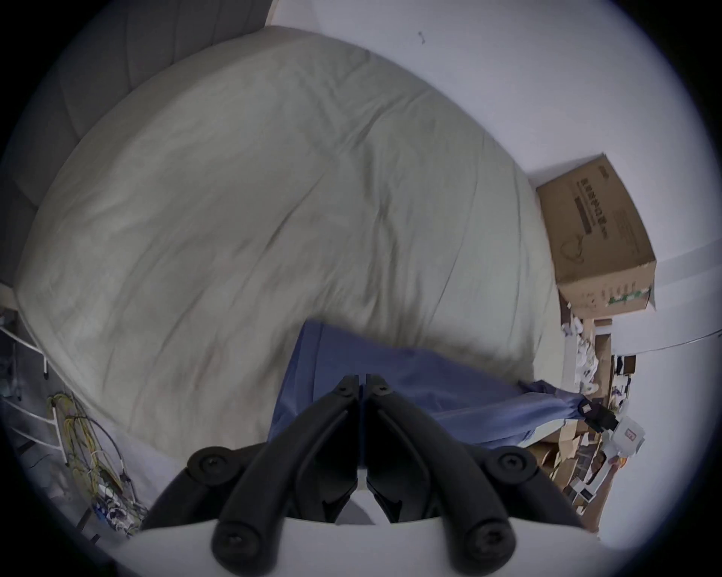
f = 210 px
Is the separation between point x=221, y=259 and the camera under 8.1 centimeters? Write 1 for yes and 0 for no. -> 0
What's the 3D distance point x=524, y=153 to point x=342, y=234 in cm? A rough figure will do. -> 110
In terms of depth, which comes first from the camera: point x=302, y=360 or point x=524, y=153? -> point x=302, y=360
Is point x=192, y=313 nearer to the camera than point x=342, y=234, or the other way round? -> point x=192, y=313
